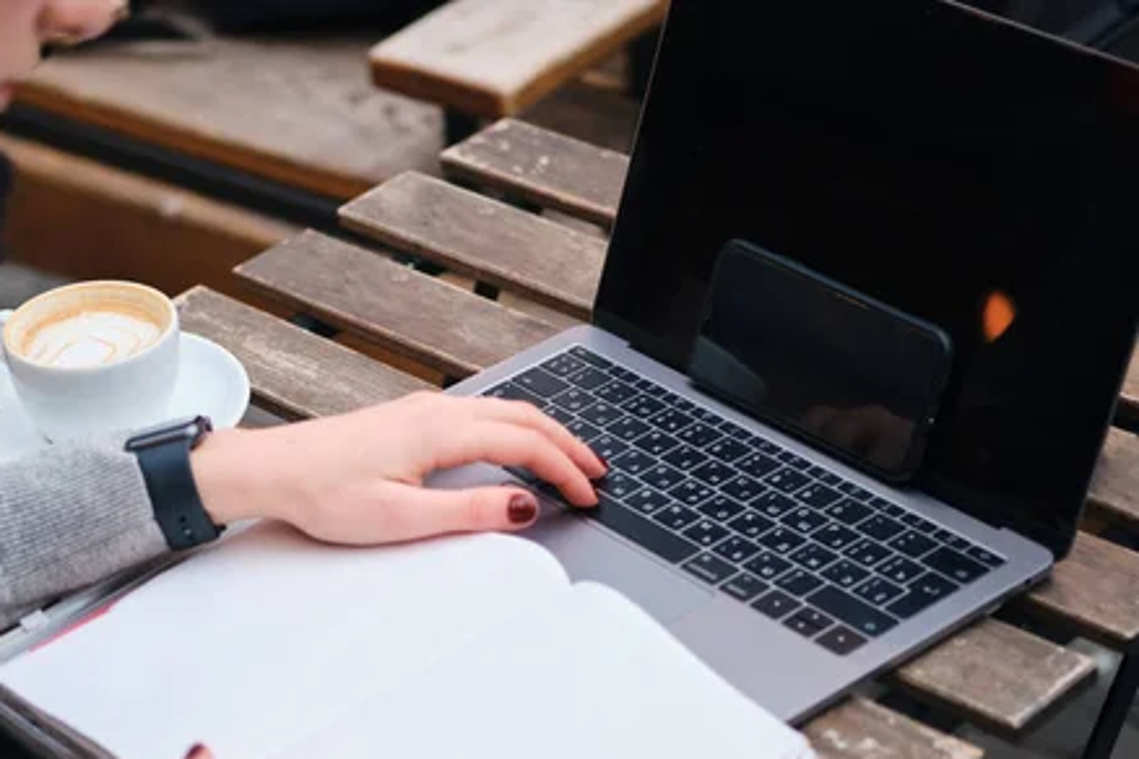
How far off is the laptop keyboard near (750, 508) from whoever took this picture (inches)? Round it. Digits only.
47
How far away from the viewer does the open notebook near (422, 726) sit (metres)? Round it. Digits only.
1.03
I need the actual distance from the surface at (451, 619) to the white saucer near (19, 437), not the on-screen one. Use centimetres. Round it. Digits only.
28
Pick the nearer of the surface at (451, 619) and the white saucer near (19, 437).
surface at (451, 619)
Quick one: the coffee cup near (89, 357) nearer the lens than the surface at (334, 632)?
No
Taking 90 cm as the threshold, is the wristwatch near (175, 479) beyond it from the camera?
Yes
